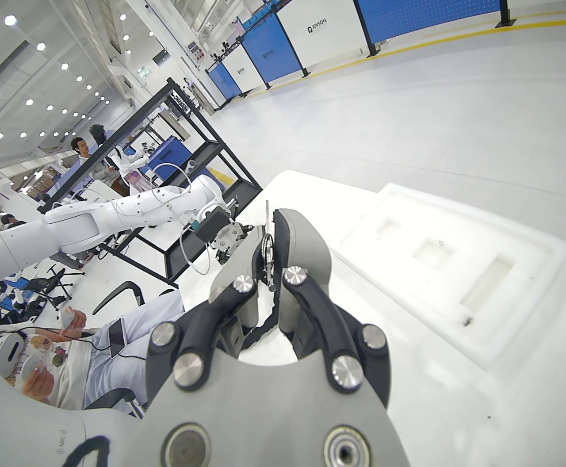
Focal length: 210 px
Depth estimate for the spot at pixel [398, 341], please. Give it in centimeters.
Approx. 32.2 cm.
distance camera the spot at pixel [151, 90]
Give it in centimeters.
Approx. 589.1 cm.
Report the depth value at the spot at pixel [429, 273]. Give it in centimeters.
Approx. 32.8 cm.
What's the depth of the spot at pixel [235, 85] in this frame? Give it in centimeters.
Approx. 572.8 cm.
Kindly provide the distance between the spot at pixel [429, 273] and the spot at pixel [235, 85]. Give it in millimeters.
Approx. 6853 mm.
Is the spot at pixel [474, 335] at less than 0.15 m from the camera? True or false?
False.
